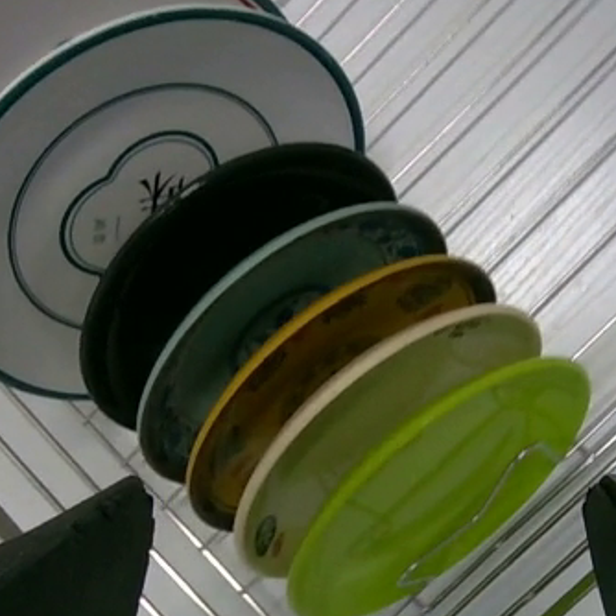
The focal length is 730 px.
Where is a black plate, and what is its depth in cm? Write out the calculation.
Position in the image: (266, 190)
Edge pixels: (83, 373), (341, 147)
Size in the image = sqrt((341 - 83)^2 + (373 - 147)^2) = 343 px
Real size ≈ 12.2 cm
Distance = focal length * real size / size in the image = 730 * 12.2 / 343 = 26.0 cm
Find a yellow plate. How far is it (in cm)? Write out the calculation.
Position in the image: (406, 292)
Edge pixels: (188, 487), (451, 258)
Size in the image = sqrt((451 - 188)^2 + (487 - 258)^2) = 349 px
Real size ≈ 12.0 cm
Distance = focal length * real size / size in the image = 730 * 12.0 / 349 = 25.1 cm
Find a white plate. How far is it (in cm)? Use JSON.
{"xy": [61, 166], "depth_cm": 22.7}
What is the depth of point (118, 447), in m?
0.394
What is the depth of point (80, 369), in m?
0.277
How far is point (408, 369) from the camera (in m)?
0.233
